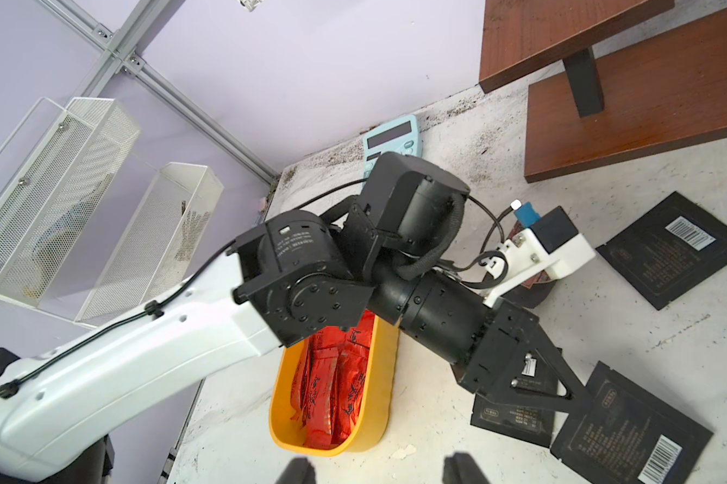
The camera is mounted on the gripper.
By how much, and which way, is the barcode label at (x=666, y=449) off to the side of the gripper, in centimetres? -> 22.3 centimetres to the right
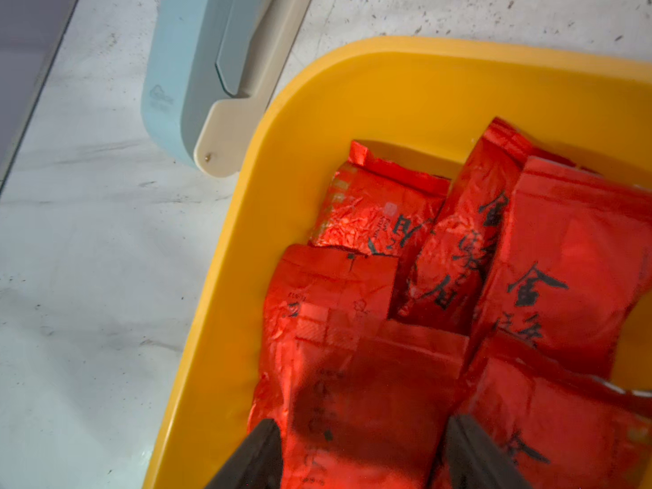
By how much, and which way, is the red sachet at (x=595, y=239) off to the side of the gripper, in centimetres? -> 7.2 centimetres to the right
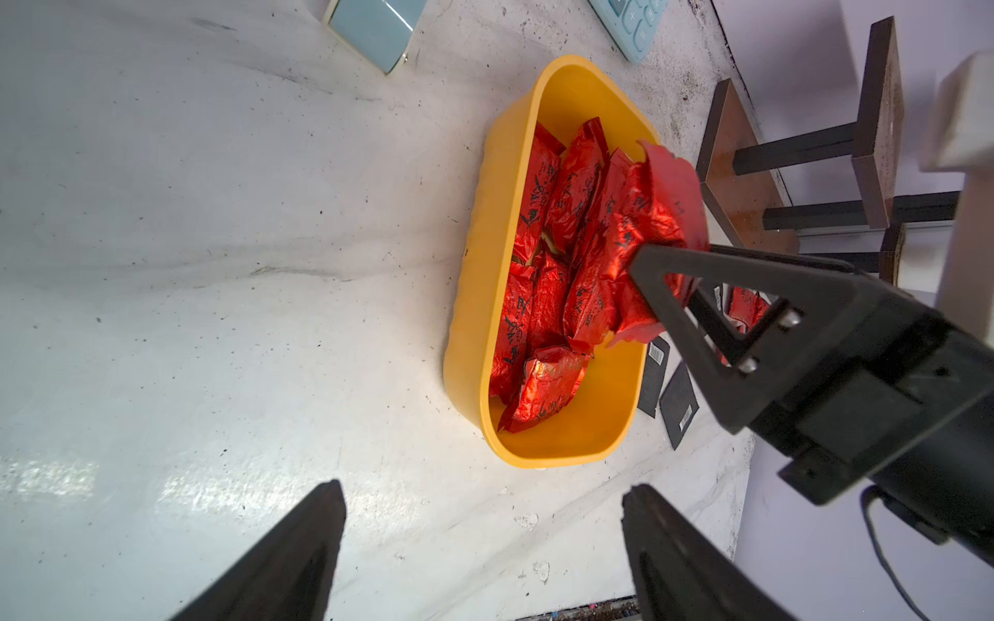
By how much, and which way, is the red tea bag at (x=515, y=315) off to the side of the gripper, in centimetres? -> 2.0 centimetres to the right
